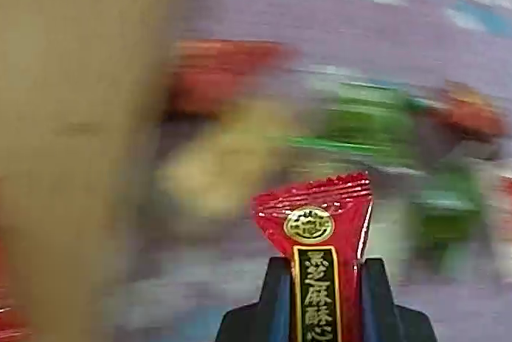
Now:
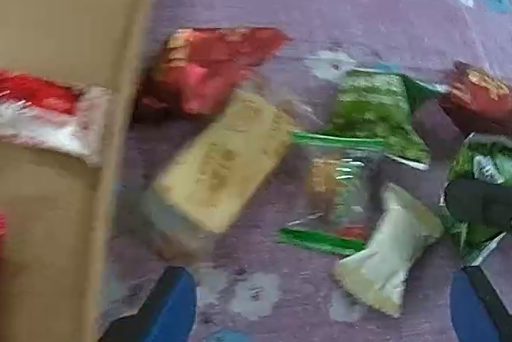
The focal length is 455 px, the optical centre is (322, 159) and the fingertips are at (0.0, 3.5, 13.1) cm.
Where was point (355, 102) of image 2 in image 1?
[350, 112]
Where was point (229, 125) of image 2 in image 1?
[234, 127]
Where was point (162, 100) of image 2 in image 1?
[174, 102]
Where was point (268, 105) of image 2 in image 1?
[270, 111]
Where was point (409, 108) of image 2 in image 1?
[399, 120]
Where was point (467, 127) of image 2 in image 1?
[454, 141]
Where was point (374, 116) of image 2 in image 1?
[366, 125]
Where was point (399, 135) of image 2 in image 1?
[387, 144]
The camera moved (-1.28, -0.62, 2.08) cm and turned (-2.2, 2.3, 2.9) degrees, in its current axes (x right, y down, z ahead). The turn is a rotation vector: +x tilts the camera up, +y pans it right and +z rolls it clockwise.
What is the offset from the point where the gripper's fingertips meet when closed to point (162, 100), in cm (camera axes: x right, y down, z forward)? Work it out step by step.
Same point in image 1: (174, 102)
Lens distortion: too large to triangulate
Depth by eye ≈ 17.8 cm
Right of the camera ≈ -6.6 cm
Down from the camera ≈ -2.4 cm
Offset = (right, down, depth) − fingertips = (-6.6, -2.4, 17.8) − (0.0, 3.5, 13.1) = (-6.6, -5.9, 4.7) cm
Would the fingertips close on that exact spot? no
